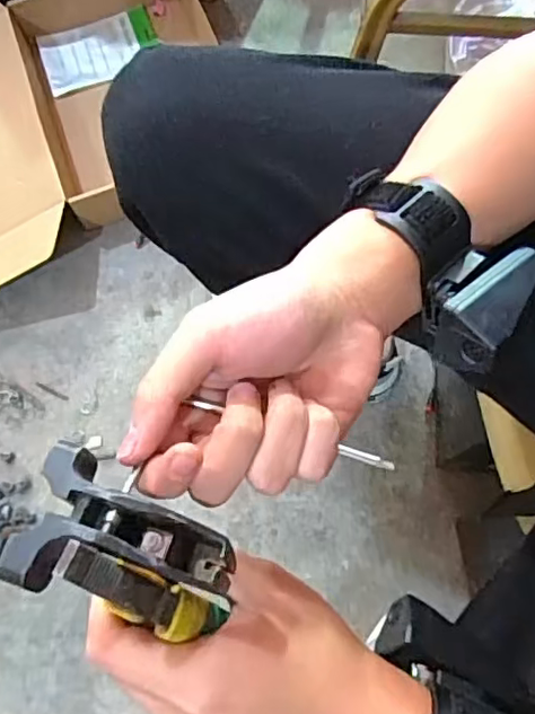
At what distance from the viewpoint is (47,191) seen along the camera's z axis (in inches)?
33.26

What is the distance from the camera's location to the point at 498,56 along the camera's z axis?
1.133 ft

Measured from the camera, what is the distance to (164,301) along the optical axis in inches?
34.85

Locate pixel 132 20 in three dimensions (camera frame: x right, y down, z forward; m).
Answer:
(-0.219, -0.555, 1.003)

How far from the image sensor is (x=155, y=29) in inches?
39.91

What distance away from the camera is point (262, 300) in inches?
10.10

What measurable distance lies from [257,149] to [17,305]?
0.614m

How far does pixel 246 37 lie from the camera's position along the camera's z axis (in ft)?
3.241

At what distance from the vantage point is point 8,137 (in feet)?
2.871

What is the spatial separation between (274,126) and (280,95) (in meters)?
0.022

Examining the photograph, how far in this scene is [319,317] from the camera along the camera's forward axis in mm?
262

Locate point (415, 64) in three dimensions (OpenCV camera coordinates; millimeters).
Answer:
(230, -462, 968)

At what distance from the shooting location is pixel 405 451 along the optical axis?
2.624 ft

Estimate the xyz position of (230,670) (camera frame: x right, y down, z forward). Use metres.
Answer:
(-0.014, 0.115, 0.258)

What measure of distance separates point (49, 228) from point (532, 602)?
2.236 feet

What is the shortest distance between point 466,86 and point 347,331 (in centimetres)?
17.4

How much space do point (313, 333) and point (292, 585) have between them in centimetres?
10.9
